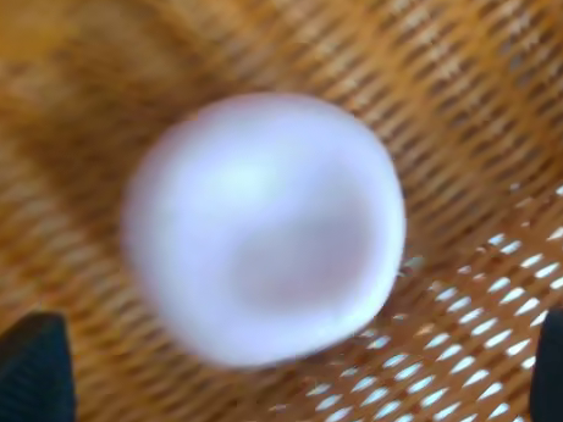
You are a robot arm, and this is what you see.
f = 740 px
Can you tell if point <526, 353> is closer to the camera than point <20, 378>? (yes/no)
No.

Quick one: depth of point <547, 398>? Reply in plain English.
Relative to the camera, point <547, 398> sits at a depth of 4.7 in.

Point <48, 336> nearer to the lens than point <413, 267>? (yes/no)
Yes.

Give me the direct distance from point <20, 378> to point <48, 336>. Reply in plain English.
Measured in 3D, the distance from point <20, 378> to point <48, 336> is 0.4 in.

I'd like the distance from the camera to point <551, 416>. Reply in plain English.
Seen from the camera, point <551, 416> lies at a depth of 4.6 in.

